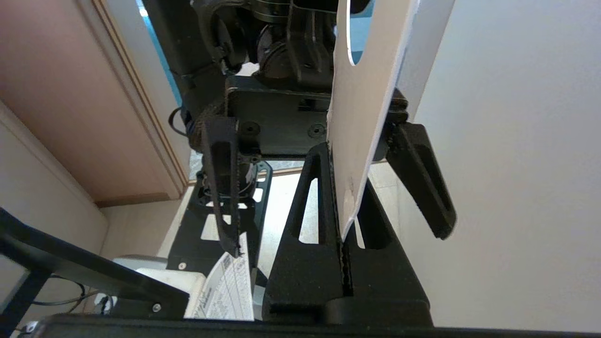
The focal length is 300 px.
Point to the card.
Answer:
(370, 93)

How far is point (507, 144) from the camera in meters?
0.476

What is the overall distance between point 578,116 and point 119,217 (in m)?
1.349

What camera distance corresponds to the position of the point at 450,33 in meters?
0.779

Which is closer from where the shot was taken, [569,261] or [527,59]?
[569,261]

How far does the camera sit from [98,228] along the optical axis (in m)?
1.119

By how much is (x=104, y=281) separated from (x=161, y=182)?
1.007m

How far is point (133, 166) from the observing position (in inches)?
41.66

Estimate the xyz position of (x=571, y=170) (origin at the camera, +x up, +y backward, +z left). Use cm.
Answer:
(-0.1, -34.3, -31.1)

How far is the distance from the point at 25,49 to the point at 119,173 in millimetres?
454

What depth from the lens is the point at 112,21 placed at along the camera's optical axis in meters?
0.776

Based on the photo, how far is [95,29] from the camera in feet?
2.422

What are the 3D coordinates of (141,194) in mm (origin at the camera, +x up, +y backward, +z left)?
(-94, -1164, 615)

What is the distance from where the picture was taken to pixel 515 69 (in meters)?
0.472

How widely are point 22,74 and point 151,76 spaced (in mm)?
307

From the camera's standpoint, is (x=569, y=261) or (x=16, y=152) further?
(x=16, y=152)

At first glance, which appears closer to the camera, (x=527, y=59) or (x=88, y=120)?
(x=527, y=59)

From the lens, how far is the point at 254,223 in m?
0.547
